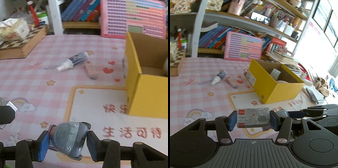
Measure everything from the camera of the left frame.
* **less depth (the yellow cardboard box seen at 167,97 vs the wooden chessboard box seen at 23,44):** the yellow cardboard box
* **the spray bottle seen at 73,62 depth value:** 442 mm
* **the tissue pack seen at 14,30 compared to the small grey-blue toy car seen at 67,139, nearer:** the small grey-blue toy car
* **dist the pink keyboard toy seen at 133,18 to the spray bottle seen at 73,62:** 387 mm
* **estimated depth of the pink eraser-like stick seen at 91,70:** 421 mm
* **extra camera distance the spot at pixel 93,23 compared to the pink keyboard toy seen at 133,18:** 93 mm
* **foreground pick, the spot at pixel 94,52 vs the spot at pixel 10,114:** the spot at pixel 10,114
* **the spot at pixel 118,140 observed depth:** 270 mm
